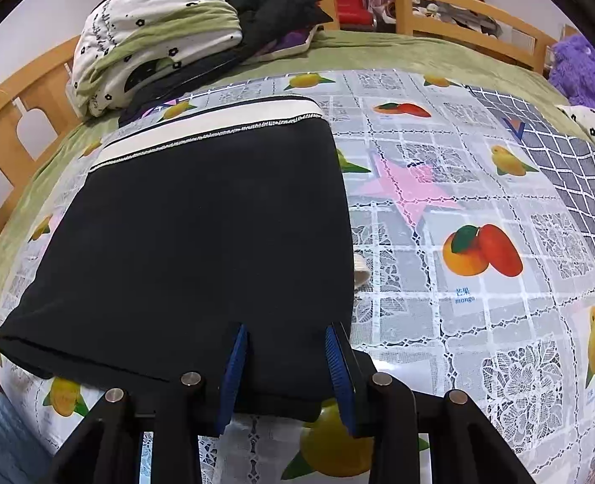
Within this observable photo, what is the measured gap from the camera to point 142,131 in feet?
0.820

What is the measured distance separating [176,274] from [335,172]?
0.396 feet

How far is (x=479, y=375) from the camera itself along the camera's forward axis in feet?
0.389

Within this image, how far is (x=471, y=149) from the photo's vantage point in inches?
9.98

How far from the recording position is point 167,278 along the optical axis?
148 millimetres

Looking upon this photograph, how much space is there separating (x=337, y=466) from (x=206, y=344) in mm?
102

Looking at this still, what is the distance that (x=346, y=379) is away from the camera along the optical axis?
0.077m

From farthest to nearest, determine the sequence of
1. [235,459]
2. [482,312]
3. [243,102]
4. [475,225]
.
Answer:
[243,102] > [475,225] > [482,312] > [235,459]

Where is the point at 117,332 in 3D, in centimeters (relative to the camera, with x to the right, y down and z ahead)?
(-11.7, 5.6, 13.2)

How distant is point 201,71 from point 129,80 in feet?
0.680

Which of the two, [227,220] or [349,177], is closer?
[227,220]

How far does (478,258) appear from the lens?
0.556ft

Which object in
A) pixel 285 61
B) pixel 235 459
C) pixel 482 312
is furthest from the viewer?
pixel 285 61

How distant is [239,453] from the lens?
4.39 inches

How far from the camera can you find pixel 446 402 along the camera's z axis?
6.2 cm

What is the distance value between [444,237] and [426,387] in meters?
0.117

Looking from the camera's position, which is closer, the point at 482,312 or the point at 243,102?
the point at 482,312

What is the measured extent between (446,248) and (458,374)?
0.314 feet

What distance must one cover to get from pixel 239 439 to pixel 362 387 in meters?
0.099

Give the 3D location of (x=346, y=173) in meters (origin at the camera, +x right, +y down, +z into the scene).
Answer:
(0.048, -0.067, 0.245)

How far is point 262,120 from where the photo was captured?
0.690 feet

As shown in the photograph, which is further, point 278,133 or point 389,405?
point 278,133

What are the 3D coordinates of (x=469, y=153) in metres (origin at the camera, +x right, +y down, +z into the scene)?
(0.204, -0.109, 0.249)
